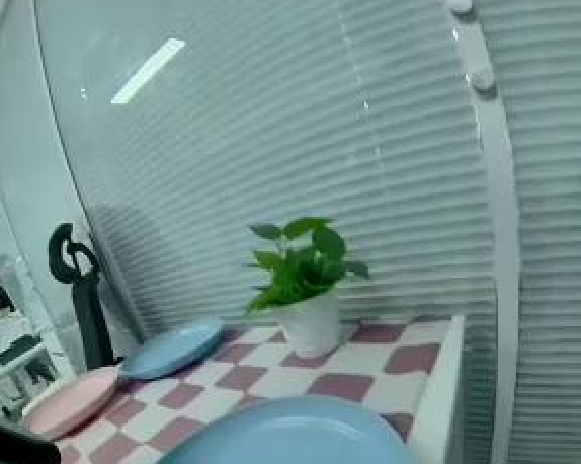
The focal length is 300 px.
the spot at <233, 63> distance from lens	58.1 cm
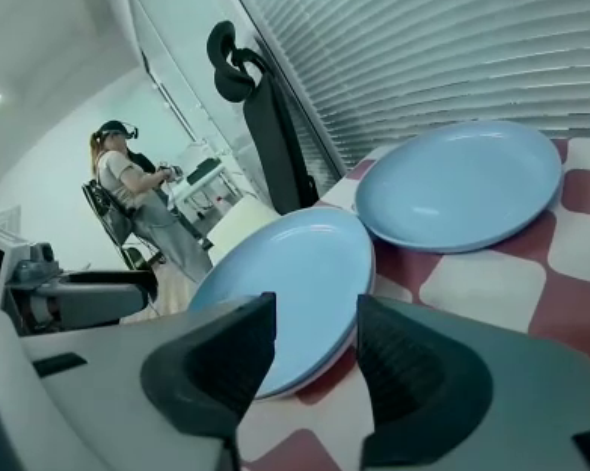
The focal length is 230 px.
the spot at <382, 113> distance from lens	42.1 cm
